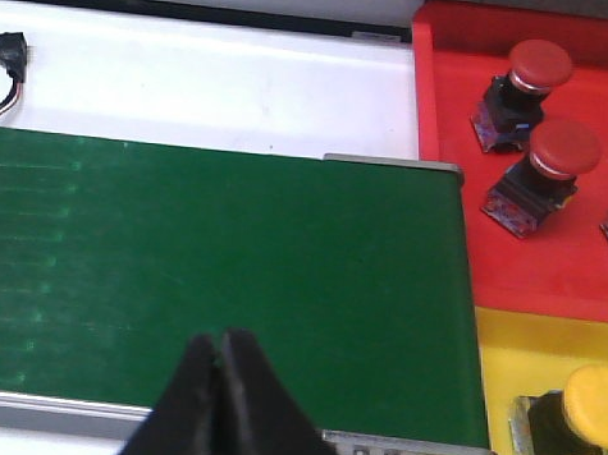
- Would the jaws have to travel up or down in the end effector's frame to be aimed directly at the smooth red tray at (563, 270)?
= down
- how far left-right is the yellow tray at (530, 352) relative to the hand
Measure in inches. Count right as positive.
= +7.0
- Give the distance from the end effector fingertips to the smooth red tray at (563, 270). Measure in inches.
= 13.9
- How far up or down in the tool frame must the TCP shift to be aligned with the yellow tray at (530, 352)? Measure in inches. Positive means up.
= -5.3
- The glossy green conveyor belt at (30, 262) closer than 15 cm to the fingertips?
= no
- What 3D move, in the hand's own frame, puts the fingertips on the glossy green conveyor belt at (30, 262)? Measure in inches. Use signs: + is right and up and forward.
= -3.9, -2.6, +7.5
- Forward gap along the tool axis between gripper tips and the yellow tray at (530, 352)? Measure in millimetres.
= 219
